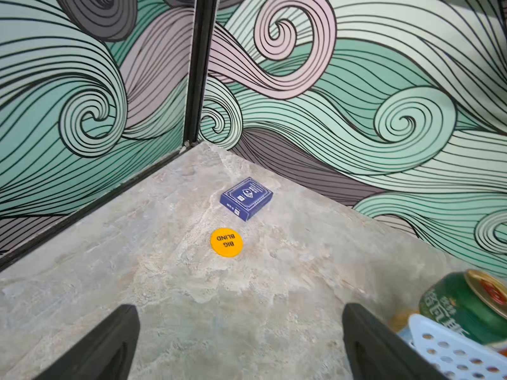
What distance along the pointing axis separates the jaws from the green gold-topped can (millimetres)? 77
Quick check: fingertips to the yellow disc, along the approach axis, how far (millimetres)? 191
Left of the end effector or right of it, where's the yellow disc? left
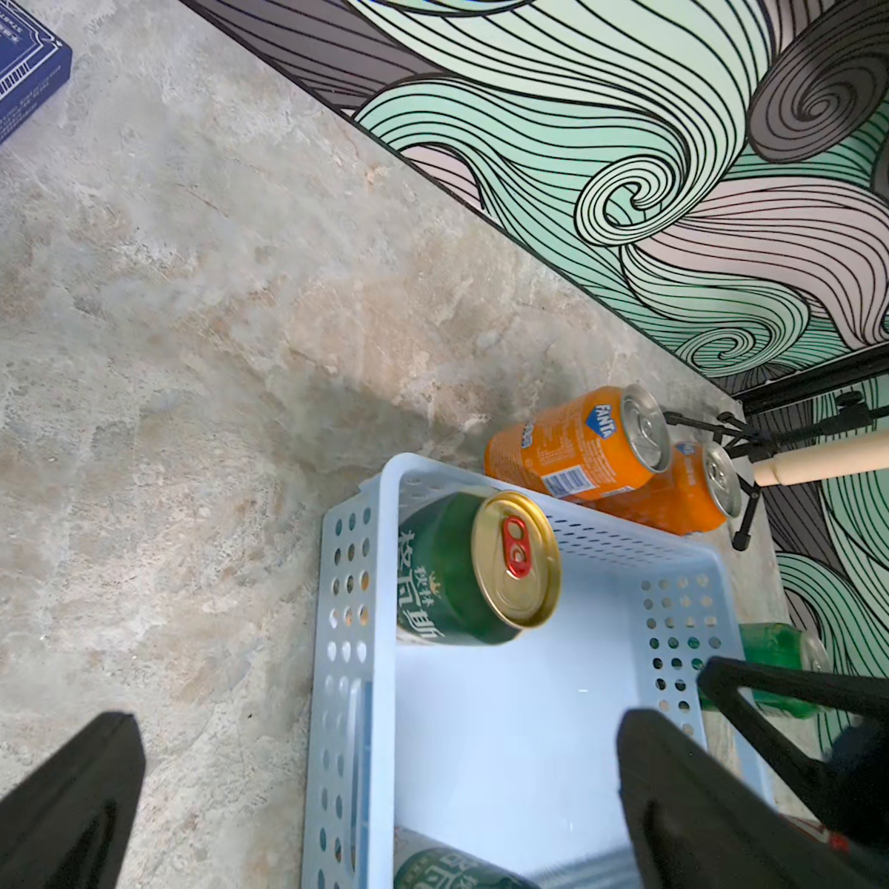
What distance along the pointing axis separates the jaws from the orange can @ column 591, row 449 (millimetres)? 214
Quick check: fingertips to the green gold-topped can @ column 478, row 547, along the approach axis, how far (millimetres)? 100
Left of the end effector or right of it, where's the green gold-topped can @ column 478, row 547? right
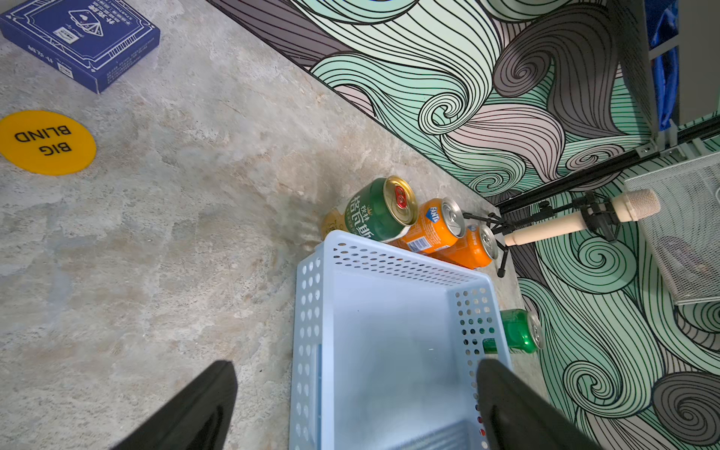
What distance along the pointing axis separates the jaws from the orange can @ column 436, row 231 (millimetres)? 224
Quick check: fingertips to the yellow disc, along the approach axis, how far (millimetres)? 135
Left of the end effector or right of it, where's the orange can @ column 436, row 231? right
